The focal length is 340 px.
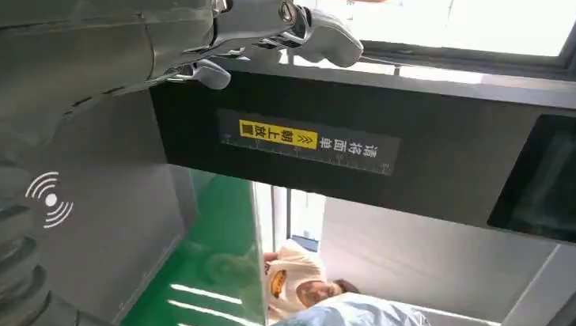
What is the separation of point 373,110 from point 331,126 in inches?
1.76

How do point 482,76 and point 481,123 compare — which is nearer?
point 481,123

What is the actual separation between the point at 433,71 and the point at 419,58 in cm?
13.3

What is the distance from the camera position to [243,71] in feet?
1.131

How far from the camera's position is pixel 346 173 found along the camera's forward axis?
37.2 centimetres

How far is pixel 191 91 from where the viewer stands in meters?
0.376

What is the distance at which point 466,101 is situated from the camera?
0.299 m

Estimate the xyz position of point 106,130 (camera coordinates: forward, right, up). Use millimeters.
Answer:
(340, -186, 33)

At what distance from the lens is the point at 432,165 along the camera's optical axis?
34.1 centimetres

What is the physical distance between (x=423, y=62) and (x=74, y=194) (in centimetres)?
242.7

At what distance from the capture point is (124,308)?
1.360ft

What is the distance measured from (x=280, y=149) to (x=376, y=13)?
2231mm

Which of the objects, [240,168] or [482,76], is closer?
[240,168]

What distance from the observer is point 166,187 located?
0.461 m

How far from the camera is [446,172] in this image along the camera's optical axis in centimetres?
34.1

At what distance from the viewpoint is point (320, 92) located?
1.094ft

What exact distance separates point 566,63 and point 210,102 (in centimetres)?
253.5

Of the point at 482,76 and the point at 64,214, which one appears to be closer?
the point at 64,214

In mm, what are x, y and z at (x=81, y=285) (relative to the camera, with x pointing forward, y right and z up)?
(334, -211, -125)

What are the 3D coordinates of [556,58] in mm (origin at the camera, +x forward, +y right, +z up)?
(2107, 1638, 641)

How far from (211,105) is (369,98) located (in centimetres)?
17.1
